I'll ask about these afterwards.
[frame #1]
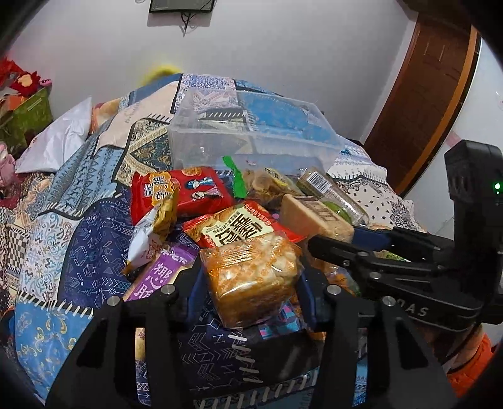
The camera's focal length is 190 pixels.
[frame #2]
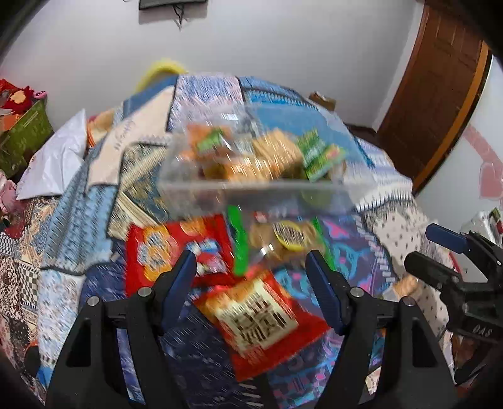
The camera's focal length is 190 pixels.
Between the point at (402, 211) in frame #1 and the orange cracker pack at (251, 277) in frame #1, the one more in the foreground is the orange cracker pack at (251, 277) in frame #1.
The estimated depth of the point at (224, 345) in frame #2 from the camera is 13.8 centimetres.
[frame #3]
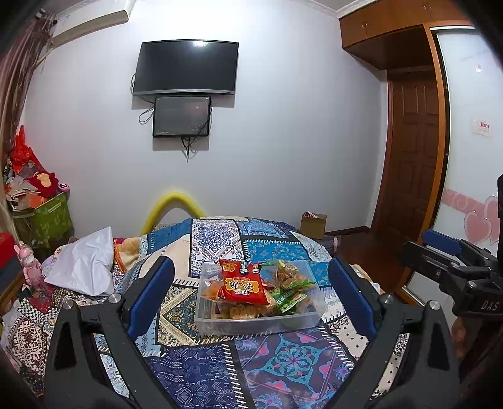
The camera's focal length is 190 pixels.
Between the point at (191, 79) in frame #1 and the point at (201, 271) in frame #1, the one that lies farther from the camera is the point at (191, 79) in frame #1.
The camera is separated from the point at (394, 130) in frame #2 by 150.6 centimetres.
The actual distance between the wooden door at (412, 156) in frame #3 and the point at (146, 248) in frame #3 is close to 223.1 centimetres.
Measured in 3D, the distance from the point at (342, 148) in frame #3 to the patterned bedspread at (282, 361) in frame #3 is 180.3 centimetres.
